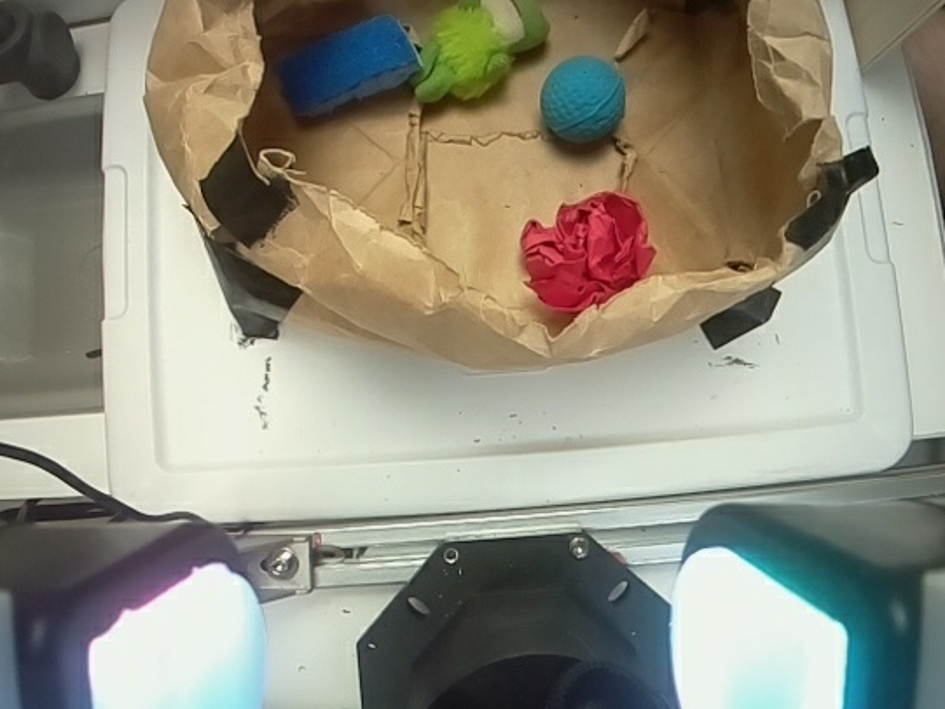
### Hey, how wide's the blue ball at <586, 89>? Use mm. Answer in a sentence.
Edge to edge, the blue ball at <586, 89> spans 40 mm.

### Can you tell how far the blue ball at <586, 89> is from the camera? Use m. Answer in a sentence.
The camera sees the blue ball at <586, 89> at a depth of 0.26 m.

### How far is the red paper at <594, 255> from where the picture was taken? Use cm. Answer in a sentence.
The distance from the camera to the red paper at <594, 255> is 26 cm.

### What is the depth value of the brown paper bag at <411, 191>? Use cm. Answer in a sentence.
The brown paper bag at <411, 191> appears at a camera distance of 29 cm.

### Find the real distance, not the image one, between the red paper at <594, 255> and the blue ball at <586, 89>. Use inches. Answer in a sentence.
The Euclidean distance from the red paper at <594, 255> to the blue ball at <586, 89> measures 3 in.

